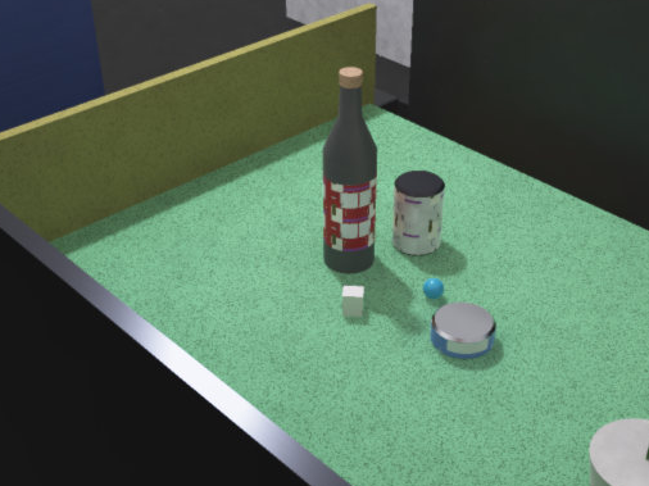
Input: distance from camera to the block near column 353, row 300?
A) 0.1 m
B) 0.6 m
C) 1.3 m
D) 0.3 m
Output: C
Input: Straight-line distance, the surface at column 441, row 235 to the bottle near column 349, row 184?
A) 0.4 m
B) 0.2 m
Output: B
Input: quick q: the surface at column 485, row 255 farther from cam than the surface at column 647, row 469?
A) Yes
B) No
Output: A
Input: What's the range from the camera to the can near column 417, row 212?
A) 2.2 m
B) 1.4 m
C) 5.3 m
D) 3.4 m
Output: B
